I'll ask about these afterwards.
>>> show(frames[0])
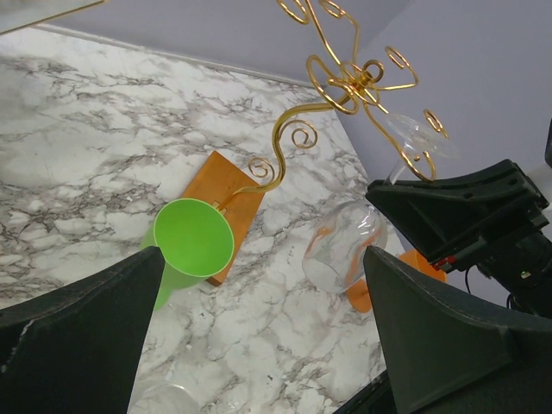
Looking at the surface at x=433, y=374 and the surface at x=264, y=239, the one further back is the surface at x=264, y=239.
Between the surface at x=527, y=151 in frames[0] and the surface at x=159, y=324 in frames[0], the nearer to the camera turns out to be the surface at x=159, y=324 in frames[0].
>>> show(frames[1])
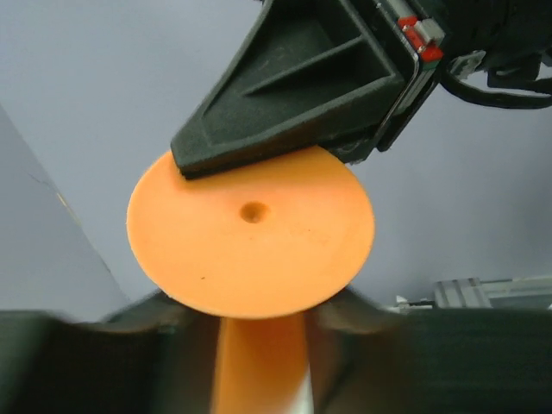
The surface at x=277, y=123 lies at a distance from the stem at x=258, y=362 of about 3.3 inches.
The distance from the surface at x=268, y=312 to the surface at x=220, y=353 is 1.7 inches.
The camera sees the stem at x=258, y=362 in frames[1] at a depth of 4.6 inches.
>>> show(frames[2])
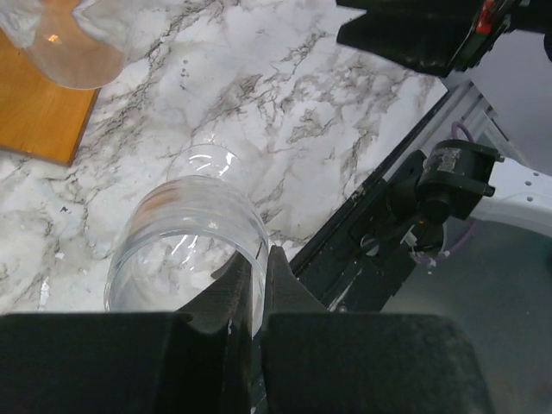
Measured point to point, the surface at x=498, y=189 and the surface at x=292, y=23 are 14.2 inches apart.
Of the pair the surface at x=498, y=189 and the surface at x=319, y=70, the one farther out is the surface at x=319, y=70.
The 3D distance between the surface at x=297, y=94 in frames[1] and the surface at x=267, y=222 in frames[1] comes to 2.1 inches.
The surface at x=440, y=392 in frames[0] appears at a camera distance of 3.2 inches.
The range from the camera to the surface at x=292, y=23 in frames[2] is 19.5 inches.
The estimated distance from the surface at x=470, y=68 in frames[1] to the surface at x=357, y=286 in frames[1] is 24.1 inches.
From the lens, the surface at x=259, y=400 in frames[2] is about 2.7 inches away.
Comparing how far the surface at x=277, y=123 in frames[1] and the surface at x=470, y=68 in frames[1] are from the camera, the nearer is the surface at x=277, y=123 in frames[1].
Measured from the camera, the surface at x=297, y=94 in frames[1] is 4.9 inches away.
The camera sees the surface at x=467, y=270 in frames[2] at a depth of 21.2 inches.
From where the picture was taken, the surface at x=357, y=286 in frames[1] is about 28.5 inches away.
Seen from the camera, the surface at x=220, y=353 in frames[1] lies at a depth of 4.6 inches.
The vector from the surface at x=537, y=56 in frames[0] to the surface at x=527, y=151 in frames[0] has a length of 7.3 inches.
